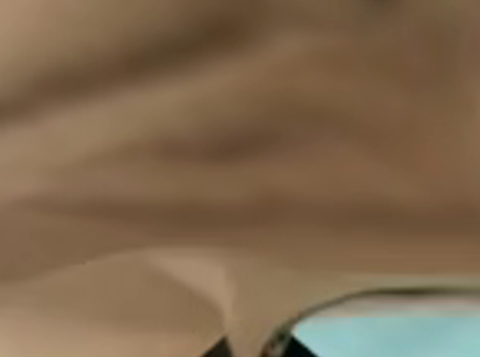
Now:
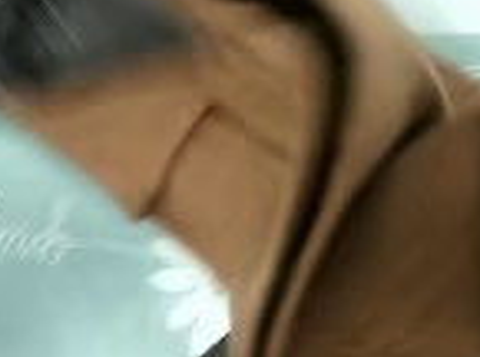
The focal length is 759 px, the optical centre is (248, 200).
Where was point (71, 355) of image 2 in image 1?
out of view
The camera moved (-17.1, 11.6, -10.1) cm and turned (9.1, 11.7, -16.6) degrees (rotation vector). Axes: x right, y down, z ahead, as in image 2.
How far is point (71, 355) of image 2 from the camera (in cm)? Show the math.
Match in image 1: out of view, so can't triangulate
Depth by eye ≈ 49.9 cm
